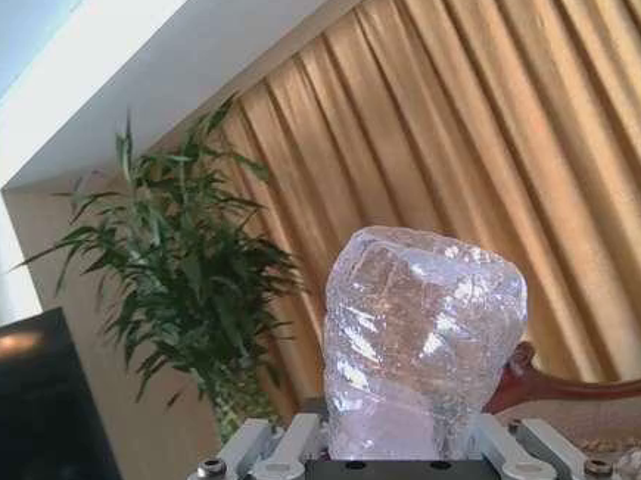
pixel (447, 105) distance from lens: 225 centimeters
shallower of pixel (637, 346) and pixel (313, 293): Pixel (637, 346)
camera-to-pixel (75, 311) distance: 267 centimeters
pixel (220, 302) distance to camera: 197 centimeters
